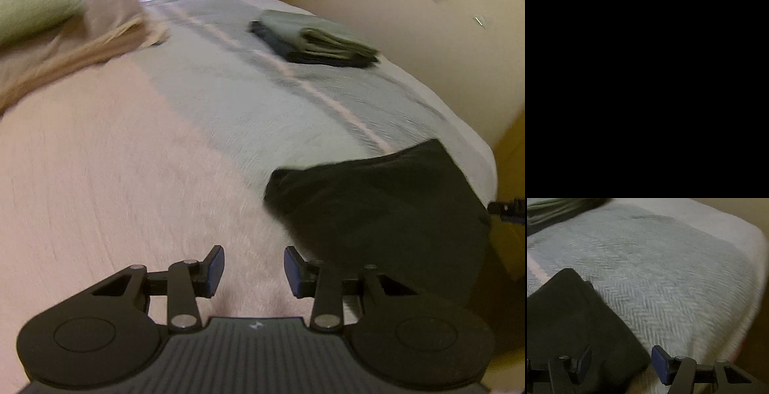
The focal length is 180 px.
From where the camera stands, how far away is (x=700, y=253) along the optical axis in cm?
34.7

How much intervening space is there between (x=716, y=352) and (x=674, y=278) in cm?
13.2

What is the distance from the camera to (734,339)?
0.807ft

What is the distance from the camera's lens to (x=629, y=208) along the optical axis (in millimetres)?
497

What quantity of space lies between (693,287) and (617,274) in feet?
0.442

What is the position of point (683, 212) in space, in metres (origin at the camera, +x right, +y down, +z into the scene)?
(0.106, -0.232, 0.478)

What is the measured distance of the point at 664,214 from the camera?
47.0cm

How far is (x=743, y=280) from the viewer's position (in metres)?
0.291

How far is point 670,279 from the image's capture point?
0.298 m

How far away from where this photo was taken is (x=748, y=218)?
43.50 inches

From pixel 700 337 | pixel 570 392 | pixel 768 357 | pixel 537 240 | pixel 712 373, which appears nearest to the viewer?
pixel 570 392

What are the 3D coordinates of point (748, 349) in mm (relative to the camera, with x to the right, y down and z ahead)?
(503, 249, 790)

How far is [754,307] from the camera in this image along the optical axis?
0.909 feet

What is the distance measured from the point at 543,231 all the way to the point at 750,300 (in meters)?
0.578

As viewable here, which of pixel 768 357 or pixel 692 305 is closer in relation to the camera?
pixel 692 305

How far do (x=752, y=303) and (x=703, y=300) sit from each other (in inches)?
3.87

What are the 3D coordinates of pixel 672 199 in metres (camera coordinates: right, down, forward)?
(0.088, -0.310, 0.542)

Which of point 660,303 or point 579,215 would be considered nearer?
point 660,303

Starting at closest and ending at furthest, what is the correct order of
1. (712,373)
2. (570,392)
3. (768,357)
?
(570,392) < (712,373) < (768,357)

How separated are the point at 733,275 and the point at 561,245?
39.6 centimetres

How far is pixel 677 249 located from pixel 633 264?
0.311 feet

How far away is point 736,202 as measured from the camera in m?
1.102

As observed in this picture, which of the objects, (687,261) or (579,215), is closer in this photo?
(687,261)
